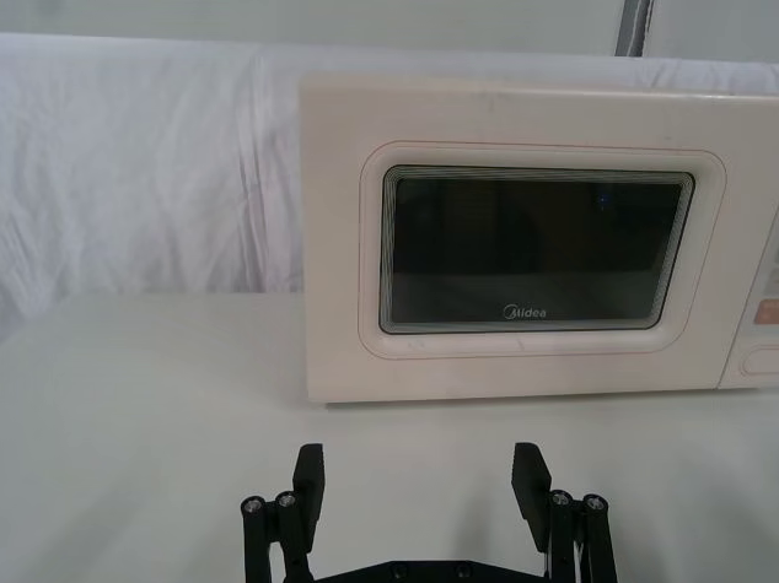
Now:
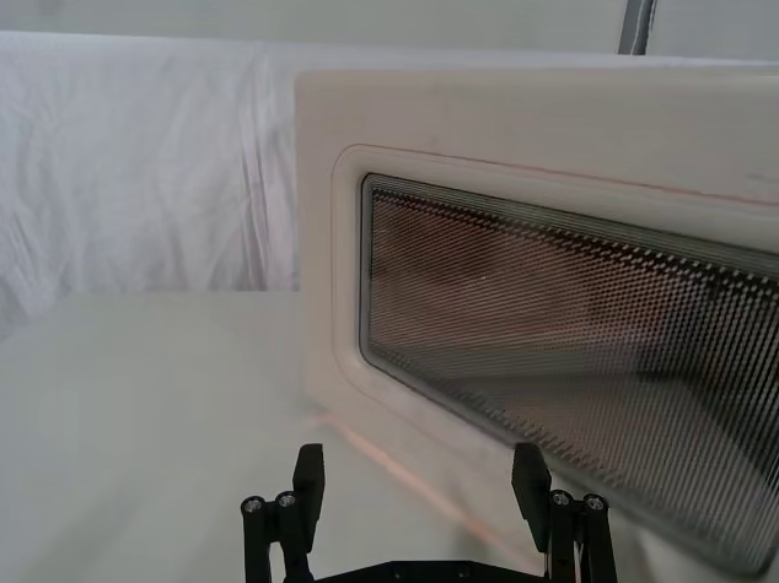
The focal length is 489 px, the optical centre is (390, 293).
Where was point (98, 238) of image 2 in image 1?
[96, 240]
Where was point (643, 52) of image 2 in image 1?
[639, 53]
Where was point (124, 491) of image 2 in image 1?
[122, 494]
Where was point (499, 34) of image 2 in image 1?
[496, 36]
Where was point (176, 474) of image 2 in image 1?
[174, 477]
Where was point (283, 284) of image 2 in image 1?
[281, 285]
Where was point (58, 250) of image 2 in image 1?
[55, 253]
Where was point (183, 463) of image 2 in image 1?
[181, 465]
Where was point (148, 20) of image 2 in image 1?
[145, 22]
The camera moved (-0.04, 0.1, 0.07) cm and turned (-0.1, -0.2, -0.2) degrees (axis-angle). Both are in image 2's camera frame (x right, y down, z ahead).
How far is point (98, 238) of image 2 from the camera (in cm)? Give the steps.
Match in image 1: (96, 240)
Lens distortion: small
Without the rotation = (96, 240) rotated by (0.1, 0.2, 0.2) degrees = (98, 238)
Shift in x = 98 − 98 = 0 px, too small to triangulate
Estimated depth ≈ 65.0 cm
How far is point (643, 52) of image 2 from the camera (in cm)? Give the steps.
Match in image 1: (639, 53)
Lens distortion: small
Without the rotation = (639, 53) rotated by (0.1, 0.2, 0.2) degrees = (642, 52)
Shift in x = 642 − 643 = -1 px, too small to triangulate
Estimated depth ≈ 84.8 cm
